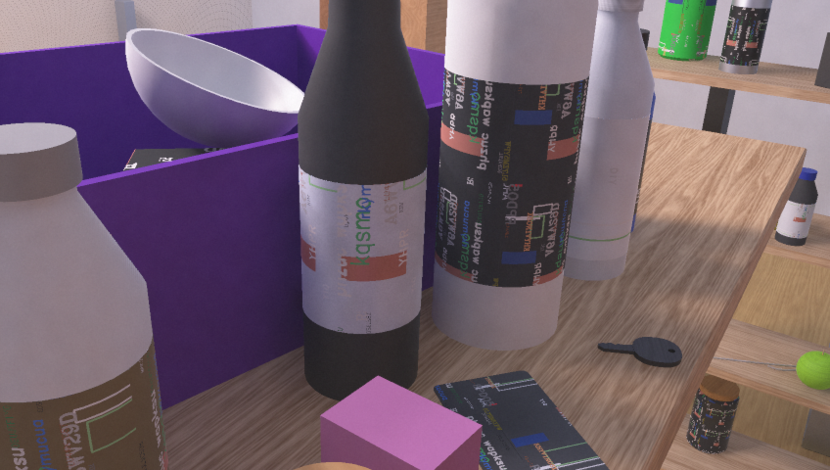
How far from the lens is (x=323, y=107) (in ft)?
1.05

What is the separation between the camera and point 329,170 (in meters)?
0.33

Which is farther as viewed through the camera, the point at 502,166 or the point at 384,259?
the point at 502,166

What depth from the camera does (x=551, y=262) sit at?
40.9 centimetres

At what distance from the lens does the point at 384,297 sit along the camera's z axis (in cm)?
35.0

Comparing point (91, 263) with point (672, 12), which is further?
point (672, 12)

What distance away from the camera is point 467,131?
14.97 inches

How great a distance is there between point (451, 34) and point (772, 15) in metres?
2.54

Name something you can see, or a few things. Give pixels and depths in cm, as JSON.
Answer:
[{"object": "bowl", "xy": [216, 75], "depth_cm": 55.0}]

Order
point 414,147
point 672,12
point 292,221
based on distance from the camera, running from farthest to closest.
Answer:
1. point 672,12
2. point 292,221
3. point 414,147

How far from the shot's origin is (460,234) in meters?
0.40

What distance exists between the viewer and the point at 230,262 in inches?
14.30

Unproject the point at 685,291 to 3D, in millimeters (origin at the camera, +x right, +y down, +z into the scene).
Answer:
(179, 37, 495)

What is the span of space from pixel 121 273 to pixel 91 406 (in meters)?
0.04

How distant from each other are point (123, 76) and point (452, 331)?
357mm

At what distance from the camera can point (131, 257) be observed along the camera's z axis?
32.3cm

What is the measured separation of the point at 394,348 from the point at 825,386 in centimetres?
125.4

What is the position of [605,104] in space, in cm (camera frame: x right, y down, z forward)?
(11.6, -8.0, 45.7)
